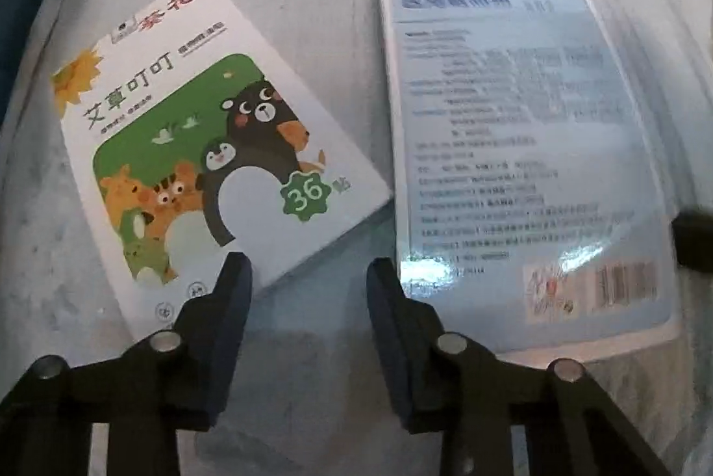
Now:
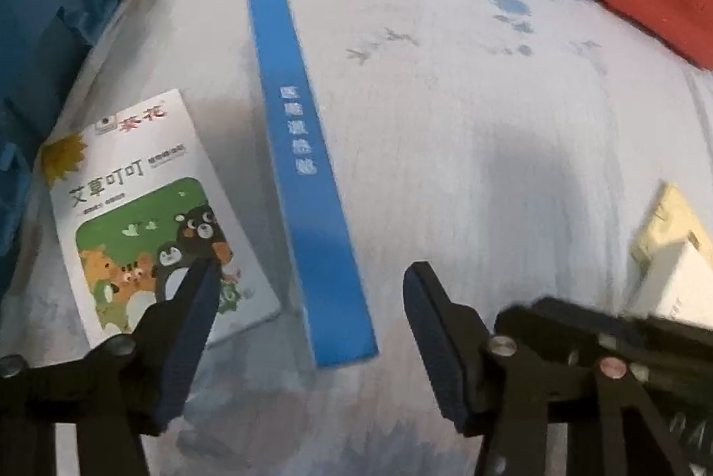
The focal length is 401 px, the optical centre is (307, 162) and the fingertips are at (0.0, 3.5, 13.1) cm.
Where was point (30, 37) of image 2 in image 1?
out of view
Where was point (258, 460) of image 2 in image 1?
[315, 461]
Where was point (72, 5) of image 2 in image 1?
out of view
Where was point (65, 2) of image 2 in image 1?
out of view
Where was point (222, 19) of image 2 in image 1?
out of view
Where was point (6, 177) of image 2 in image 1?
out of view
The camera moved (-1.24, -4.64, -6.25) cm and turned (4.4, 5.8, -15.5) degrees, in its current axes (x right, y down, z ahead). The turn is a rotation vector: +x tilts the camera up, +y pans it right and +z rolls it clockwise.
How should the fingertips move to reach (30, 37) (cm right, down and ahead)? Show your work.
Same point in image 1: out of view, so can't triangulate
Depth ≈ 12.9 cm
Right of the camera ≈ -11.4 cm
Down from the camera ≈ -5.1 cm
From the fingertips = (right, down, depth) - fingertips = (-11.4, -5.1, 12.9) - (0.0, 3.5, 13.1) = (-11.4, -8.6, -0.2) cm
Between the fingers? no
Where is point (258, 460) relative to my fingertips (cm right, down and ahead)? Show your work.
Same point in image 1: (315, 461)
Lens distortion: noticeable, but triangulation still works here
Without the rotation = (315, 461) rotated by (-4.4, -5.8, 15.5) degrees = (183, 501)
Parallax in x = 183 - 258 = -75 px
Pixels from centre = 183 - 307 = -124 px
Depth = (focal length · move right - pixels from centre · move ahead) / parallax = (401 · (-1.24) - (-124) · (-6.25)) / (-75) = (-497.24 - 775) / (-75) = -1272.24 / (-75) = 17.0 cm
Right of the camera ≈ -2.6 cm
Down from the camera ≈ 16.0 cm
From the fingertips = (right, down, depth) - fingertips = (-2.6, 16.0, 17.0) - (0.0, 3.5, 13.1) = (-2.6, 12.5, 3.9) cm
Between the fingers? no
